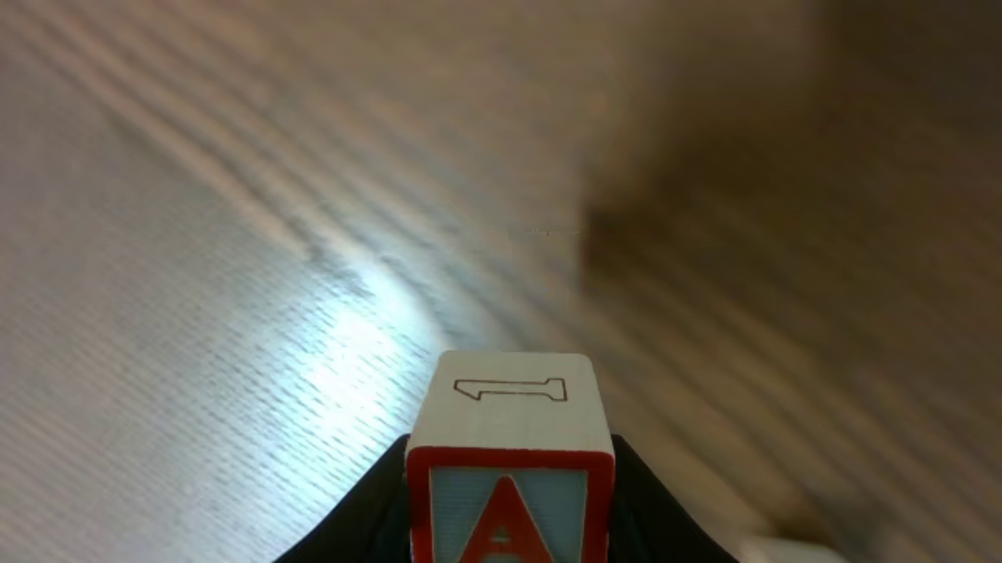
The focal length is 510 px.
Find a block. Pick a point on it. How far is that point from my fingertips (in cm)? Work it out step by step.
Where the fingertips would meet: pixel (499, 461), depth: about 9.5 cm
Block: pixel (509, 446), depth: about 7.2 cm
Ahead = object depth - fingertip depth = 7.2 - 9.5 = -2.3 cm
Right of the fingertips: about 0.2 cm
Down from the fingertips: about -1.0 cm
Distance = sqrt(ahead^2 + right^2 + down^2) = sqrt((-2.3)^2 + 0.2^2 + (-1.0)^2) = 2.5 cm
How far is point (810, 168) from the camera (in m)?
0.15
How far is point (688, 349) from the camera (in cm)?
16.2
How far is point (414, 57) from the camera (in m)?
0.15
